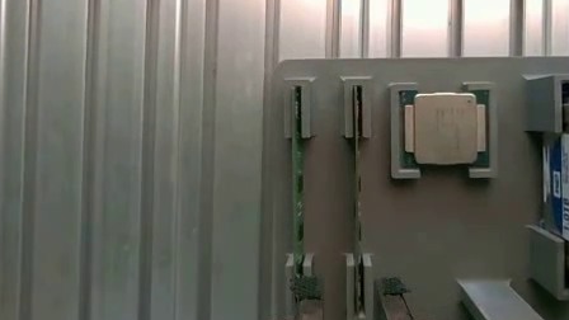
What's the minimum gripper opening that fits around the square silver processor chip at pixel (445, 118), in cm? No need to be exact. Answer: 4
